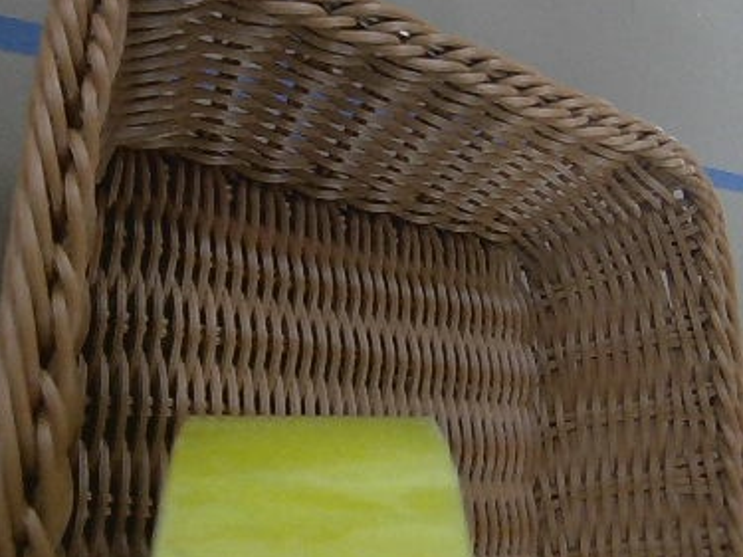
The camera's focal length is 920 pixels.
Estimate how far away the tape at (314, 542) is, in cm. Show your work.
True size ≈ 5.8 cm
Opposite edges: (151, 548), (472, 548)
Size in pixels = 472 − 151 = 321 px
Depth = focal length × true size / size in pixels = 920 × 5.8 / 321 = 16.6 cm
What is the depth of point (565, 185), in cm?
31.5
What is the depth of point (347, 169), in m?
0.28
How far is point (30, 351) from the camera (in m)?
0.17
